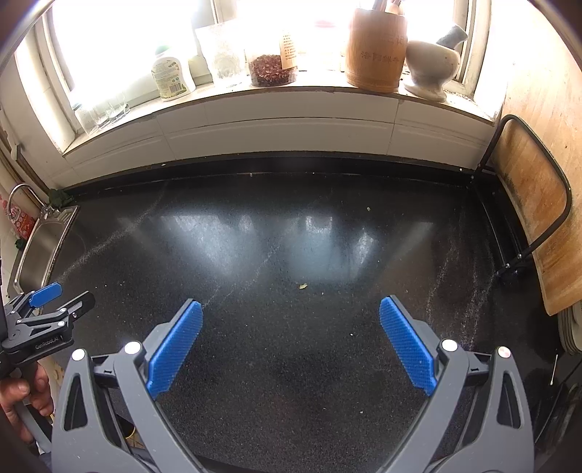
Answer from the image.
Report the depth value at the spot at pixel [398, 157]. 37.7 cm
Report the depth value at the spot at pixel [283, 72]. 27.4 cm
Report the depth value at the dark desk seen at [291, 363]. 25.1 cm
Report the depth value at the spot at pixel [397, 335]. 9.2 cm
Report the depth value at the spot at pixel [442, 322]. 25.6 cm
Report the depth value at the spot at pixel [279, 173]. 42.5 cm
